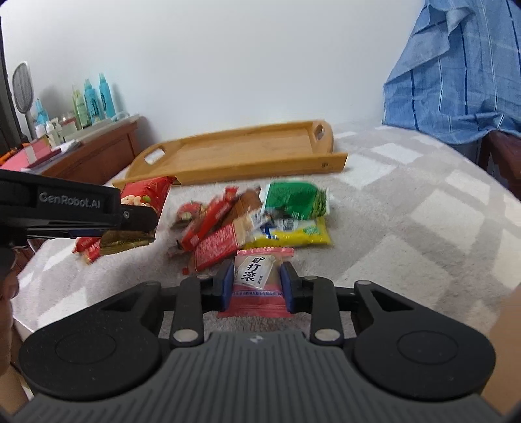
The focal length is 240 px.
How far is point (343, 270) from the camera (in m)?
0.19
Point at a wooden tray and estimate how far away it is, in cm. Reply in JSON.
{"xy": [293, 147], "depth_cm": 41.0}
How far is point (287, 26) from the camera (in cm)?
56.8
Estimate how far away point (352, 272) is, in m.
0.18
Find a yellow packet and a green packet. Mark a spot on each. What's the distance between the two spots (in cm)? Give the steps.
Yellow packet: at (288, 232), depth ~ 21.0 cm
Green packet: at (299, 200), depth ~ 21.8 cm
Offset in the image plane ~ 3.0 cm
Depth offset = 21.8 - 21.0 = 0.8 cm
Distance = sqrt(offset in the image plane**2 + depth offset**2) = sqrt(3.0**2 + 0.8**2) = 3.1 cm
